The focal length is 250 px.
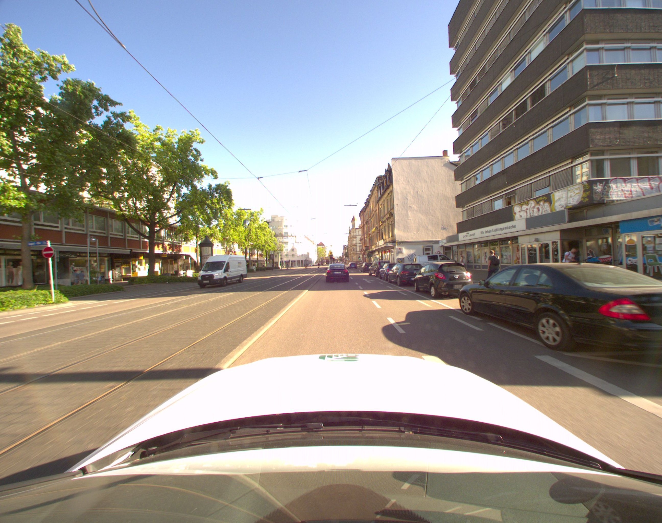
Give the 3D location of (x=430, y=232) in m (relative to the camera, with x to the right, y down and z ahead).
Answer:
(13.08, -3.70, 34.05)

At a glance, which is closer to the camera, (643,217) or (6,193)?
(643,217)

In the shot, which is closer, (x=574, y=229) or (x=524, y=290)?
(x=524, y=290)

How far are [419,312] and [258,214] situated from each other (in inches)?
2163

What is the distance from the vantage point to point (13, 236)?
15.3 metres

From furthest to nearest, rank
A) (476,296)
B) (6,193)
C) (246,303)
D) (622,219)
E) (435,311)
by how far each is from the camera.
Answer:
1. (6,193)
2. (622,219)
3. (246,303)
4. (435,311)
5. (476,296)

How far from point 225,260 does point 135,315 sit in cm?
1324

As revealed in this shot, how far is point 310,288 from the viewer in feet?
49.5

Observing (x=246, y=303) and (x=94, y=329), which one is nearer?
(x=94, y=329)

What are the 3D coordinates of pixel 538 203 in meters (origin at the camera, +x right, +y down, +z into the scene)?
(13.60, -3.75, 16.64)

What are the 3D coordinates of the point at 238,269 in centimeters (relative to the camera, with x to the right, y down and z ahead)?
(-908, 91, 2325)

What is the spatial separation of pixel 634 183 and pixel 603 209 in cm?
191

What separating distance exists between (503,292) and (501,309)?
369 millimetres

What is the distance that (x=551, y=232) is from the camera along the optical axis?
1494 cm

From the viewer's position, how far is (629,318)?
337 centimetres

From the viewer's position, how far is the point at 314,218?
23353 millimetres

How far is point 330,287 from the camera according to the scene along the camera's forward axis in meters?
15.5

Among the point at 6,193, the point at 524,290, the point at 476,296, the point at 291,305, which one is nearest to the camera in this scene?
the point at 524,290

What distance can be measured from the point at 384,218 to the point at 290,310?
120 ft

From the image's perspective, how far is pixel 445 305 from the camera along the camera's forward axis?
31.8 feet

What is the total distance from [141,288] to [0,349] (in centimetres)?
1753

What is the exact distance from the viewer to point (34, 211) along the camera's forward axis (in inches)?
635

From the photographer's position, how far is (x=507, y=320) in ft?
17.7
